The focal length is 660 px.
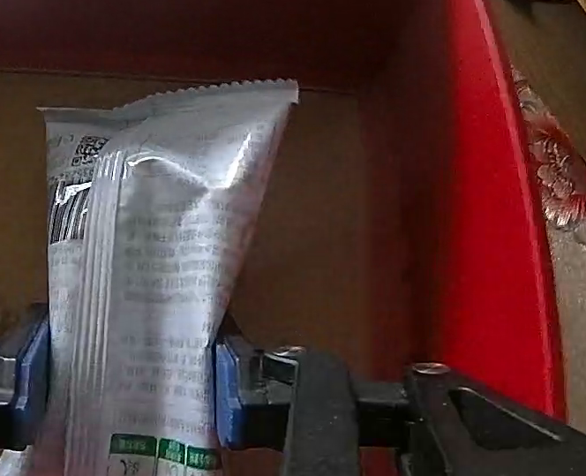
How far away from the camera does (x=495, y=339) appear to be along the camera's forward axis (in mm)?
132

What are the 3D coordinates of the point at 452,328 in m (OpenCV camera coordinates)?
(0.038, 0.021, 0.151)

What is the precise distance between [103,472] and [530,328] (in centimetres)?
8.3

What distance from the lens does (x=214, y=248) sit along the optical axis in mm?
125

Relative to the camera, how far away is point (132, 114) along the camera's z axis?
0.461 ft

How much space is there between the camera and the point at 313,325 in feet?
0.582

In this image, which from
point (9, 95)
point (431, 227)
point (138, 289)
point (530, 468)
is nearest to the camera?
point (530, 468)

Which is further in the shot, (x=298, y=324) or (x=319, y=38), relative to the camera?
(x=319, y=38)

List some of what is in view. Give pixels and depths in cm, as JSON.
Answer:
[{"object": "silver-grey snack packet", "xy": [160, 230], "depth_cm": 12.7}]

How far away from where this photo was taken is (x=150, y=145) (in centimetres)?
13.6

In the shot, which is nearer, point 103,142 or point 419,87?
point 103,142

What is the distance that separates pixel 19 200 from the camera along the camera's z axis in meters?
0.180

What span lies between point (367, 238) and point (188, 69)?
0.078m

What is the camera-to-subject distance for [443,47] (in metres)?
0.168

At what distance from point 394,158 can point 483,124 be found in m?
0.053

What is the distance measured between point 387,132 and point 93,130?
0.097 meters

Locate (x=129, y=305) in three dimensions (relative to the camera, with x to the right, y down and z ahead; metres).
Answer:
(-0.031, 0.013, 0.122)

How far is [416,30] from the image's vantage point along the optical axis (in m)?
0.186
